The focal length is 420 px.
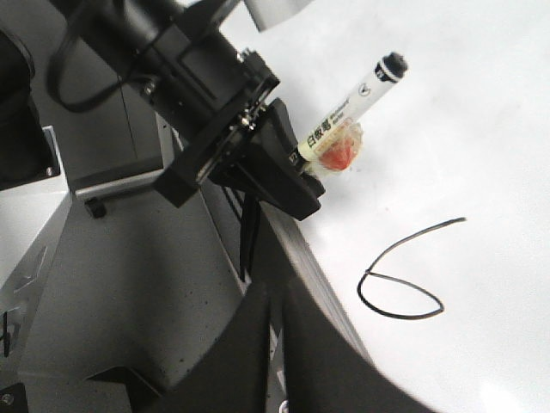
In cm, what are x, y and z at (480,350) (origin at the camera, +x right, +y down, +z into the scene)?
(12.7, 9.6, 26.6)

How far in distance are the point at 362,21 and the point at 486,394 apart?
1.011 ft

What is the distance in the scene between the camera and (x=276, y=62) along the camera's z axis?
425 mm

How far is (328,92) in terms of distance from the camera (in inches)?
15.00

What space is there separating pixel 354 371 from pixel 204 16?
221mm

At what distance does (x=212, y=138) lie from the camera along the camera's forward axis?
0.757 feet

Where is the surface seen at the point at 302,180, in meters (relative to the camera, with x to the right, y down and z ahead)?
(0.017, -0.012, 0.284)

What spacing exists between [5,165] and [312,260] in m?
0.354

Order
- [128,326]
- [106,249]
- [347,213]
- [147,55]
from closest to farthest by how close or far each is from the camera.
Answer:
1. [147,55]
2. [347,213]
3. [128,326]
4. [106,249]

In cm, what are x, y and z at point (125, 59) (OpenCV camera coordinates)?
(-9.2, -8.2, 25.4)

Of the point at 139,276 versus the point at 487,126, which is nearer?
the point at 487,126

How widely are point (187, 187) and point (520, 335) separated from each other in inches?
8.58

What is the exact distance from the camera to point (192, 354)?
3.986ft

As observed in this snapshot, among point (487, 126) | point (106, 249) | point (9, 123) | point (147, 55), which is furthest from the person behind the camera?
point (106, 249)

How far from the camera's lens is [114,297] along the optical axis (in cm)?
128.5

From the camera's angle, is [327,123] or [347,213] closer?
[327,123]

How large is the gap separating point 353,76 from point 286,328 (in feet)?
1.021

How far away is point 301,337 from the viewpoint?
0.090m

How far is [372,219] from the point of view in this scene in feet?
1.071

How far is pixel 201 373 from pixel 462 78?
0.311 meters

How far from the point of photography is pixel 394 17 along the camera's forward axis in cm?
36.4

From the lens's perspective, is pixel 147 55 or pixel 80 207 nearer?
pixel 147 55

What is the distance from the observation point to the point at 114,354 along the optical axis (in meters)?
1.203
